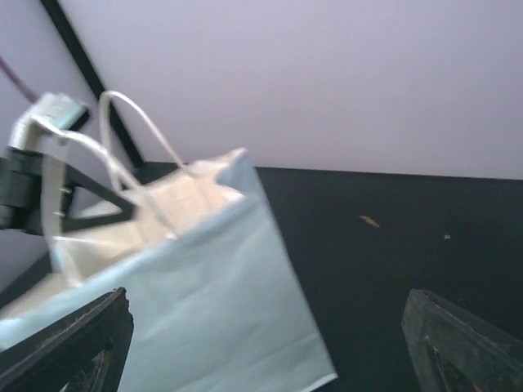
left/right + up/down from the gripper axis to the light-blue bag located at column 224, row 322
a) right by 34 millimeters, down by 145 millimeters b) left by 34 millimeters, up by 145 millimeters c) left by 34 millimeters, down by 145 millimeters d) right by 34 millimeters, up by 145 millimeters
c) left by 34 millimeters, down by 145 millimeters
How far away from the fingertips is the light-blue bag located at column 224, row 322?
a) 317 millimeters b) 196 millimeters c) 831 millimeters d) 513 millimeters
b) 196 millimeters
